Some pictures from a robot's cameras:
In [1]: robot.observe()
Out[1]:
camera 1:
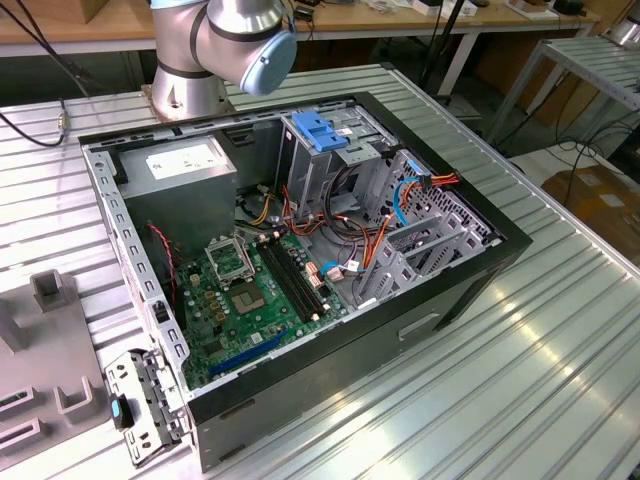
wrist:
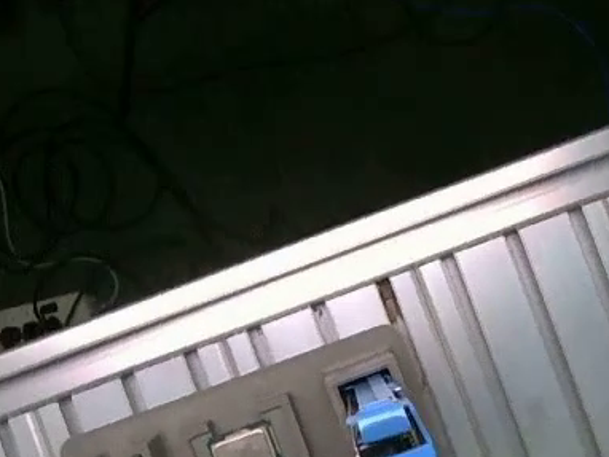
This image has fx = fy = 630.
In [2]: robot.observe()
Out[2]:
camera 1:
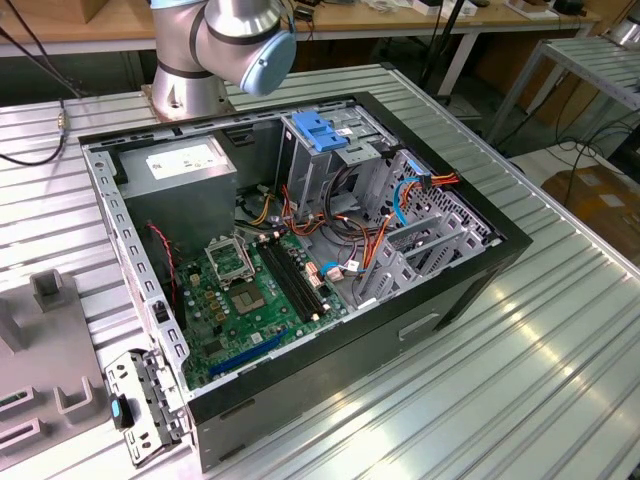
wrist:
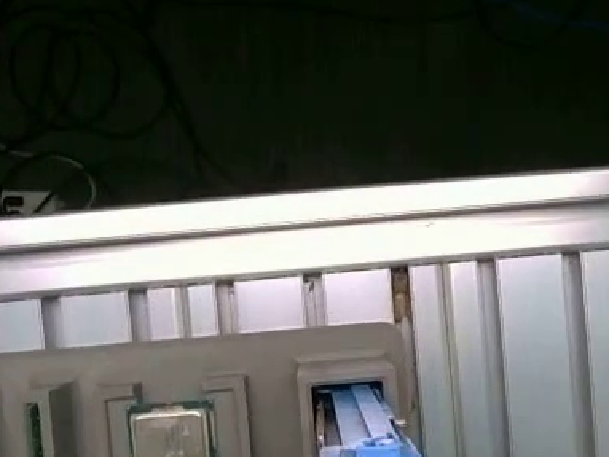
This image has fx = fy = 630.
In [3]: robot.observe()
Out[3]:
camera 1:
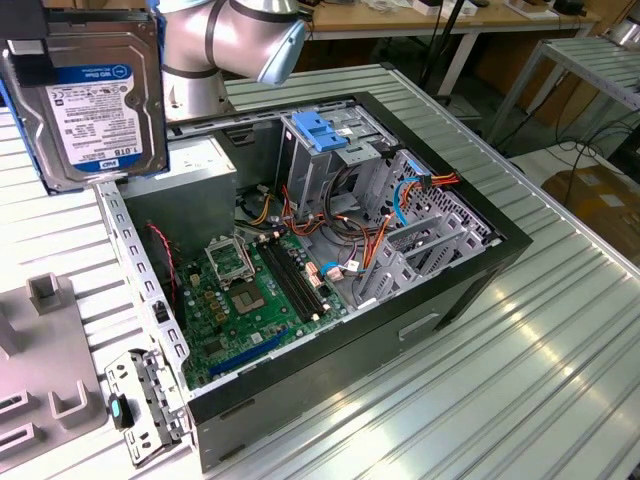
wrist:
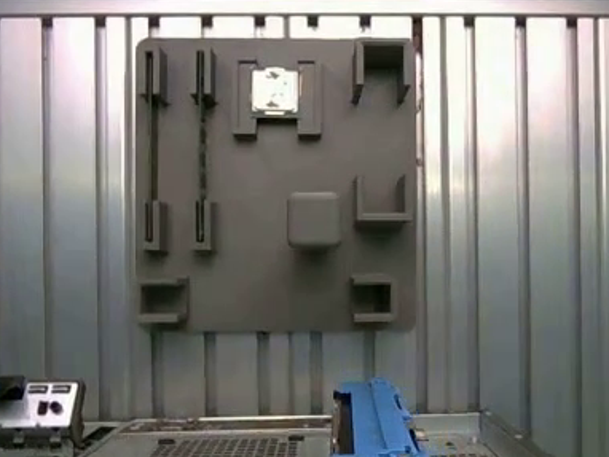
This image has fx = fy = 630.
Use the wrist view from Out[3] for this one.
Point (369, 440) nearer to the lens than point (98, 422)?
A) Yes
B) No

A) Yes

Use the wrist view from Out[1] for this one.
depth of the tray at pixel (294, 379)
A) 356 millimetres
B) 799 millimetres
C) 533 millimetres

A) 356 millimetres

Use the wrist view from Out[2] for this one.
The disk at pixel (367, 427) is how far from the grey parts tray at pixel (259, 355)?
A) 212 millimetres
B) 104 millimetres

B) 104 millimetres

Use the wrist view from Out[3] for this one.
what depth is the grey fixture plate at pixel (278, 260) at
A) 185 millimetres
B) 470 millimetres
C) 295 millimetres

B) 470 millimetres

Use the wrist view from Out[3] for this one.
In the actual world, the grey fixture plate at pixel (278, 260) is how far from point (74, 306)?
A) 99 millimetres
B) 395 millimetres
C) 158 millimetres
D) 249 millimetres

C) 158 millimetres

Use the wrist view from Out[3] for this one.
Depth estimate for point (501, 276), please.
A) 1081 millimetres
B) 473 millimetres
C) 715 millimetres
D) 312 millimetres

B) 473 millimetres

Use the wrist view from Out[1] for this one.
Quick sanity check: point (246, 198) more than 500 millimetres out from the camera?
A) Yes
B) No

A) Yes

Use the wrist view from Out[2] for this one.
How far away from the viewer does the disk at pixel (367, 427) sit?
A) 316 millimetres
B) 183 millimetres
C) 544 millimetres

B) 183 millimetres

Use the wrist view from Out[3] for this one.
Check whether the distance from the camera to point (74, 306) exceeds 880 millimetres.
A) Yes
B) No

B) No

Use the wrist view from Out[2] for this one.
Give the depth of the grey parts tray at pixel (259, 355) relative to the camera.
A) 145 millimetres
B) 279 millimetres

B) 279 millimetres

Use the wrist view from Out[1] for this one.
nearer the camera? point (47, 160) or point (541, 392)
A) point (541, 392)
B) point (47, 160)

A) point (541, 392)

